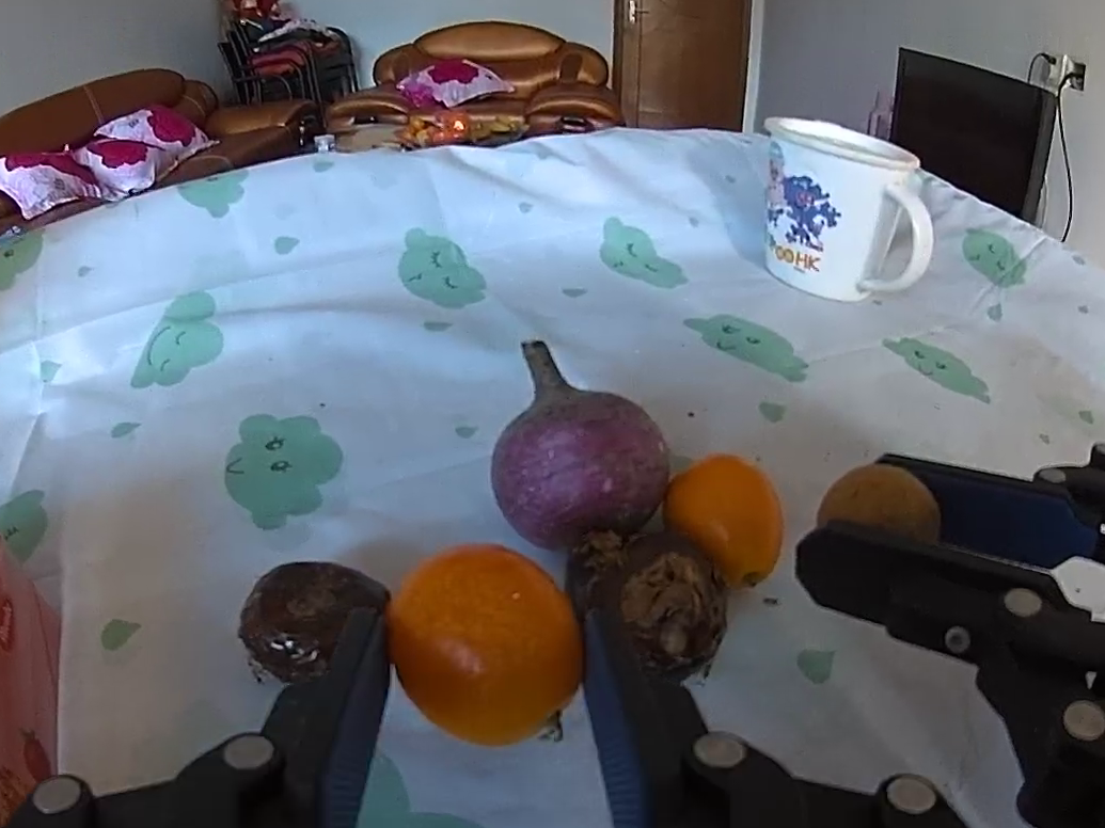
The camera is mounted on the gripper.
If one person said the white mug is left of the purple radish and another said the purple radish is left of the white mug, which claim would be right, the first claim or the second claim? The second claim
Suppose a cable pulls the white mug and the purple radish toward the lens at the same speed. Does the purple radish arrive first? Yes
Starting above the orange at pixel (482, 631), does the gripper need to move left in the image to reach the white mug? No
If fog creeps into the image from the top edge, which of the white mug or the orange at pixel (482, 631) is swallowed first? The white mug
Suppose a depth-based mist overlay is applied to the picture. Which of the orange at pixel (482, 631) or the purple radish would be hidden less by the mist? The orange
